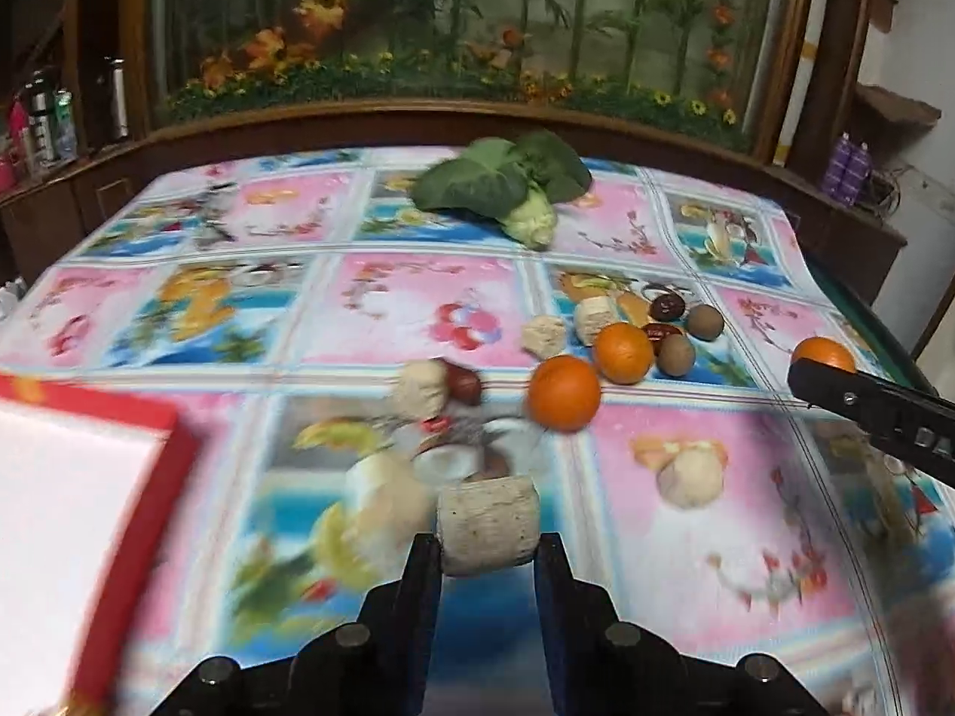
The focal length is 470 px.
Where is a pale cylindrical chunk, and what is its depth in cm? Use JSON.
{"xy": [490, 523], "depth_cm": 12.1}
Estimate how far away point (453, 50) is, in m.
0.845
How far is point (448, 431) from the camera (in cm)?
19.3
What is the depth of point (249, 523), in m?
0.154
